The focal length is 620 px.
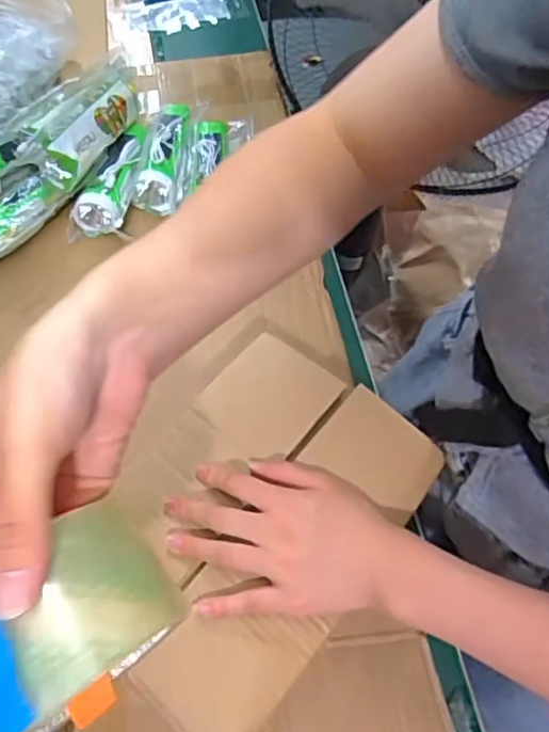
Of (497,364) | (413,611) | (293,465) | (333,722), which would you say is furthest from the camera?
(333,722)

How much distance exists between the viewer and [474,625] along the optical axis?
0.41 meters

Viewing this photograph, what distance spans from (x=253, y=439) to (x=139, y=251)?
266 mm

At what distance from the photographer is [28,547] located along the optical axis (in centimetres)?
19.7

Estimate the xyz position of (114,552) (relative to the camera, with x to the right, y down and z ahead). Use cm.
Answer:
(-6.1, 6.8, 23.3)

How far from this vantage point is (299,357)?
0.54 meters

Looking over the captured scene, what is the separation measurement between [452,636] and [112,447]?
26.8cm

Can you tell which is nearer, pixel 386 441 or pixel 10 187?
pixel 386 441

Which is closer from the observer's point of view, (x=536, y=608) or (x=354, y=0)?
(x=536, y=608)

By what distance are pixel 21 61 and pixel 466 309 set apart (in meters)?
0.67

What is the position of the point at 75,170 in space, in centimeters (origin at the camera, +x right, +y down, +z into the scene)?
(-23.7, -23.1, 68.8)

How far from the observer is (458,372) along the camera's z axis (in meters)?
0.49

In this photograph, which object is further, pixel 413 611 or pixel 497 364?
pixel 413 611

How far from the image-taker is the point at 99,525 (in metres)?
0.23

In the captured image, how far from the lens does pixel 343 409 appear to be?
510 mm

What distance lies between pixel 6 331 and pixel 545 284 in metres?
0.56

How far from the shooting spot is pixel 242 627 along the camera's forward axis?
438 millimetres

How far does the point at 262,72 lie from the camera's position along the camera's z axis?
904 millimetres

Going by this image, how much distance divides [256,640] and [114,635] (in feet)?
0.81

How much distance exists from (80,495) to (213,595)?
21.7 cm

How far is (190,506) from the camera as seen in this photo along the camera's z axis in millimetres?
463

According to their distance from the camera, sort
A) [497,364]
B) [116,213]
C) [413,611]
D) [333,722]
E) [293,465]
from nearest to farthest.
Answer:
1. [497,364]
2. [413,611]
3. [293,465]
4. [333,722]
5. [116,213]

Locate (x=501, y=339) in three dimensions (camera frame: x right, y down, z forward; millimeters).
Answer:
(120, -17, 370)
